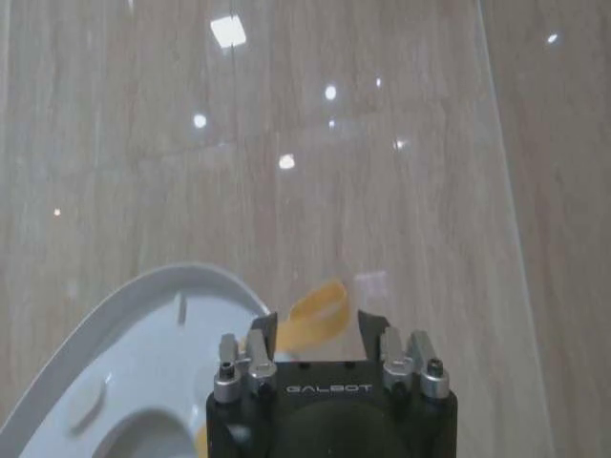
Of the surface at (127, 76) and the surface at (321, 227), which one is farther from the camera?
=> The surface at (127, 76).
Say the depth of the surface at (24, 279). I need it in centimetres.
=> Looks like 78 centimeters.
How far are the surface at (242, 41) and the surface at (115, 236) from each other? I need it in centimetres.
=> roughly 48 centimeters
the depth at the surface at (242, 41)? I need it in centimetres.
=> The camera is 78 centimeters from the surface at (242, 41).
Depth estimate for the surface at (281, 48), please. I need it in centimetres.
=> That's 76 centimeters.
Is the surface at (30, 86) less than 40 centimeters away from where the picture was taken? Yes or no?
=> no
Give an estimate of the distance between the surface at (321, 227) and the surface at (281, 48). I need it in centimetres.
=> I'd say 35 centimeters.
